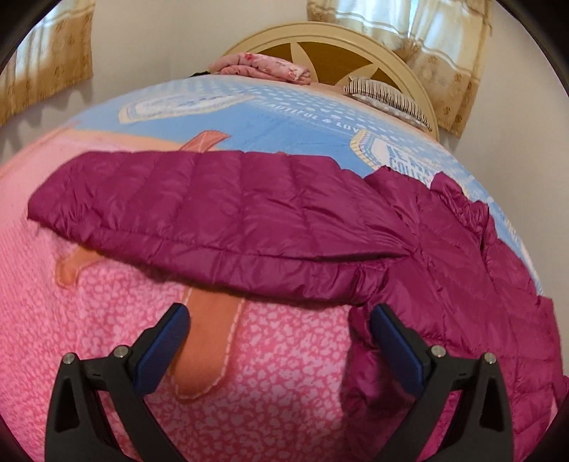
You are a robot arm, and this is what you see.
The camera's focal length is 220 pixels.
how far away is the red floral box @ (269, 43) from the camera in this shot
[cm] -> I can't find the red floral box in this picture.
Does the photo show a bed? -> yes
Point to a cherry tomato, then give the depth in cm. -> The camera can't see the cherry tomato from here.
